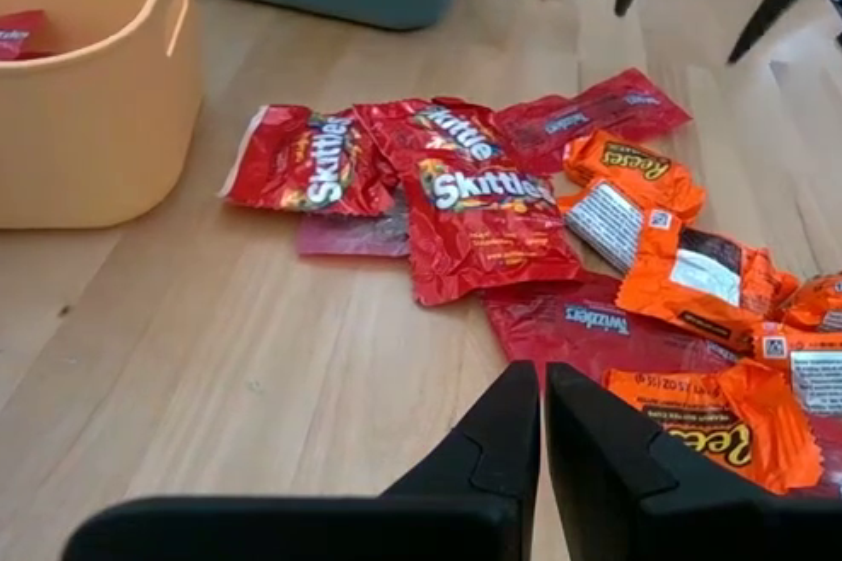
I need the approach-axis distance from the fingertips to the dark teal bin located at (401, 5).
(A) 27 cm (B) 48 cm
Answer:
(A)
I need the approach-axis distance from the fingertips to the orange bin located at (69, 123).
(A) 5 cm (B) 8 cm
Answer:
(B)
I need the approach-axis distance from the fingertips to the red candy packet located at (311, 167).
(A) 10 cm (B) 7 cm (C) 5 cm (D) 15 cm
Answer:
(D)
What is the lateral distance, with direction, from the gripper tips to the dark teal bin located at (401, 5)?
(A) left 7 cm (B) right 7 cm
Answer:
(A)
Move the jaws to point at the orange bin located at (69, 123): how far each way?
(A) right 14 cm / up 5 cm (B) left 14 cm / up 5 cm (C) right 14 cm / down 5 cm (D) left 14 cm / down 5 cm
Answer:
(B)
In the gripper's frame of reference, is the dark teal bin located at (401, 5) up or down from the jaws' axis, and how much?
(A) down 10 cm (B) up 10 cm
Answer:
(B)
